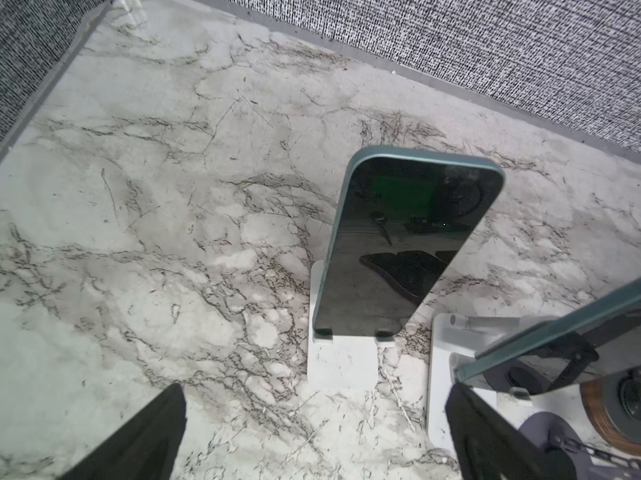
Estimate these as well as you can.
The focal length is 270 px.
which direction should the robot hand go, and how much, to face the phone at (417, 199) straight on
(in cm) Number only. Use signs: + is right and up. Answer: 4.7, 5.1
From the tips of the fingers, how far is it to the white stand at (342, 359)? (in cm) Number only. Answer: 15.8
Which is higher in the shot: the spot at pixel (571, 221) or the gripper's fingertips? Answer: the spot at pixel (571, 221)
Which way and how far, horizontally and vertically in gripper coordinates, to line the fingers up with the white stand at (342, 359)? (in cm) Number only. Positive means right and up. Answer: 2.7, -10.9
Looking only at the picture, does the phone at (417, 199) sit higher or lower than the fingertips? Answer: higher
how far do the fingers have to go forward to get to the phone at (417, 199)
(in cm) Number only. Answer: 5.4
